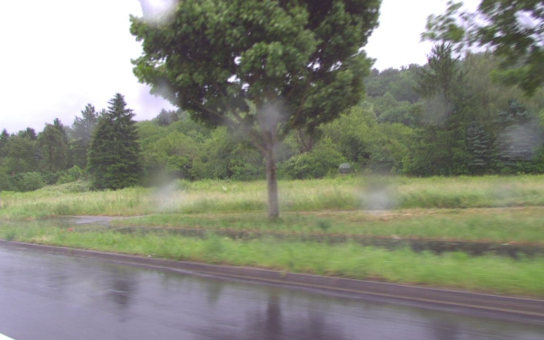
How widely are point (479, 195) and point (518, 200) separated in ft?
5.25

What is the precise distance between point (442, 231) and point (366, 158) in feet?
212

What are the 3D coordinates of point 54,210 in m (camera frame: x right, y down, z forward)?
(-12.48, 2.27, 26.13)

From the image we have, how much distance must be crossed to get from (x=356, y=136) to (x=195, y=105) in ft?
172

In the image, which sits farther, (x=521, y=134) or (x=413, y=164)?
(x=413, y=164)

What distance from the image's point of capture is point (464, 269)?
21.4ft

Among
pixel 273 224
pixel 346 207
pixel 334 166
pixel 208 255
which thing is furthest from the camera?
pixel 334 166

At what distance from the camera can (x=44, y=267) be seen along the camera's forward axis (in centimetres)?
1310

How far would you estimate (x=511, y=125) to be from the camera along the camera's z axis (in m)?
53.7

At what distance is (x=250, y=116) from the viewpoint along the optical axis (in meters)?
17.1

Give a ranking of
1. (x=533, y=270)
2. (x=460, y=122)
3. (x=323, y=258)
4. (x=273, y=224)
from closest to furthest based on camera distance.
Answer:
(x=533, y=270) < (x=323, y=258) < (x=273, y=224) < (x=460, y=122)

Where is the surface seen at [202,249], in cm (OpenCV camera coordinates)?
(-145, 160, 937)

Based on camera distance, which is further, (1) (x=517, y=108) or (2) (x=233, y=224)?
(1) (x=517, y=108)

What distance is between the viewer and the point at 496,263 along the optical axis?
6.94 m

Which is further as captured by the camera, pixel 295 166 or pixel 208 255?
pixel 295 166

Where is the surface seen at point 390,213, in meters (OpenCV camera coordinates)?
(4.91, 1.77, 18.67)

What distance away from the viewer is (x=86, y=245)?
12.1 m

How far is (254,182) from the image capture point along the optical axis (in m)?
71.5

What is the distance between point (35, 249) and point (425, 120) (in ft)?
180

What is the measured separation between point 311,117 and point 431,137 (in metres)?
43.8

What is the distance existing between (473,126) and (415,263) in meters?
53.6

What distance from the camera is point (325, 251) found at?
8.34m

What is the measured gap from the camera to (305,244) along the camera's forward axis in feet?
30.2
